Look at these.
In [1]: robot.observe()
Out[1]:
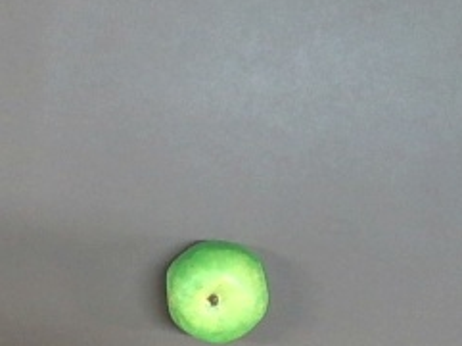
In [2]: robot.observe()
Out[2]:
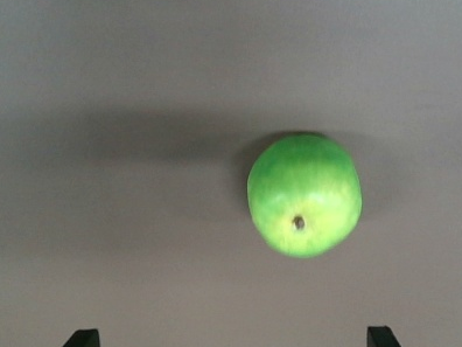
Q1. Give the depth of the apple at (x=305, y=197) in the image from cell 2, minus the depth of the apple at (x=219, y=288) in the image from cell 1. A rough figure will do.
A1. -259 millimetres

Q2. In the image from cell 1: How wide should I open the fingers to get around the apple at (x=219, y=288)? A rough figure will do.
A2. 77 millimetres

